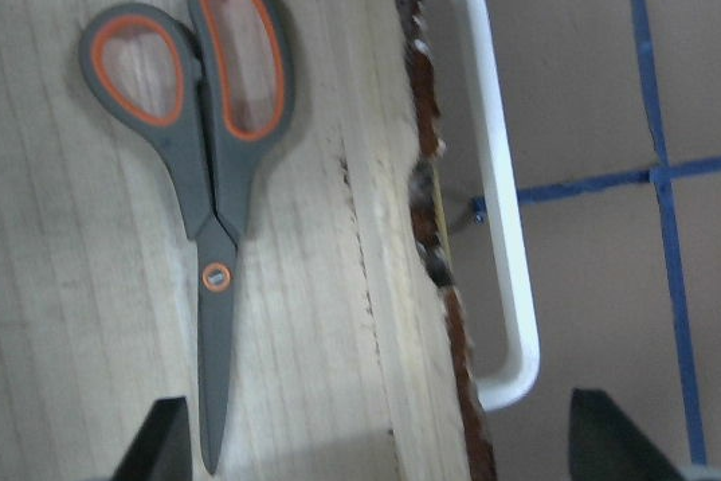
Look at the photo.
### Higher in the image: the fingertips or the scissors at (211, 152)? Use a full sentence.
The scissors at (211, 152) is higher in the image.

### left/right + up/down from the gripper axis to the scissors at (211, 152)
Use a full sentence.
The alignment correction needed for the scissors at (211, 152) in the tool frame is 2.3 in to the left and 2.4 in up.

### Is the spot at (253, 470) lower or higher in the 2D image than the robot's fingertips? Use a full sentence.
The spot at (253, 470) is lower in the 2D image.

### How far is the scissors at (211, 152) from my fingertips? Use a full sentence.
The straight-line distance between the gripper tips and the scissors at (211, 152) is 4.9 in.

